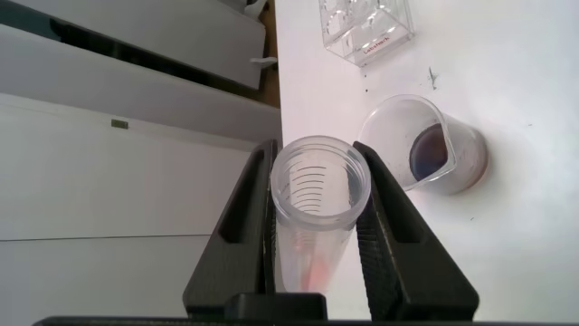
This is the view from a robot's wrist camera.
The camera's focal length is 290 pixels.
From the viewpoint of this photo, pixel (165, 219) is forty-one inches away.
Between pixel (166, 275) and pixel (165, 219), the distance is eight inches.
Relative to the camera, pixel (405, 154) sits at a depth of twelve inches.
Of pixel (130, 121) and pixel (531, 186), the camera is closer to pixel (531, 186).
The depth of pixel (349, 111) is sixteen inches.
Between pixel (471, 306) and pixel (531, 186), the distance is ten inches.
